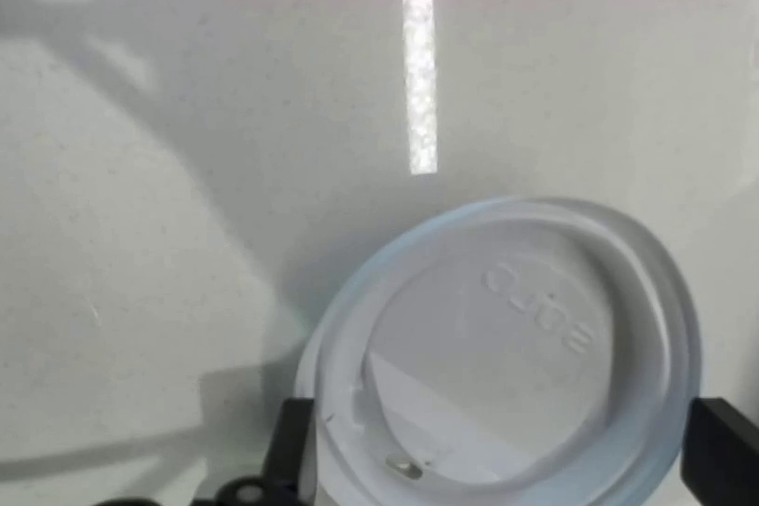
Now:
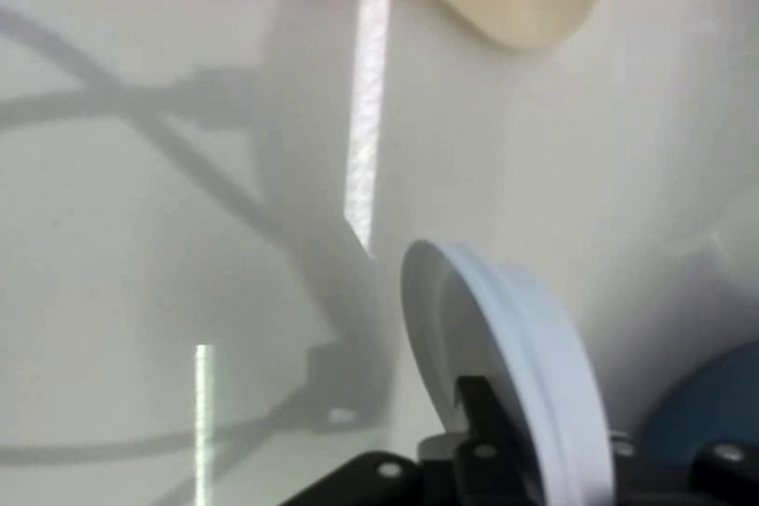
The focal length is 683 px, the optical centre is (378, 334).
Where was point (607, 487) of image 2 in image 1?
on the gripper
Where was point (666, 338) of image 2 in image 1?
out of view
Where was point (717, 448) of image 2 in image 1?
on the gripper
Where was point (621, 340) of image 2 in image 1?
out of view
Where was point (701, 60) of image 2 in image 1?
out of view
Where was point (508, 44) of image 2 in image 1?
out of view
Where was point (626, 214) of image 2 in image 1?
out of view
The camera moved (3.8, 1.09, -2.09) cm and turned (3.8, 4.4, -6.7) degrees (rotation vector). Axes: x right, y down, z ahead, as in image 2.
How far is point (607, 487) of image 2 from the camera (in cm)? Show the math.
In image 1: it moves with the camera, so can't triangulate
Depth ≈ 11.2 cm
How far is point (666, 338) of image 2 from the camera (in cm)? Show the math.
In image 1: out of view, so can't triangulate
Depth ≈ 25.7 cm
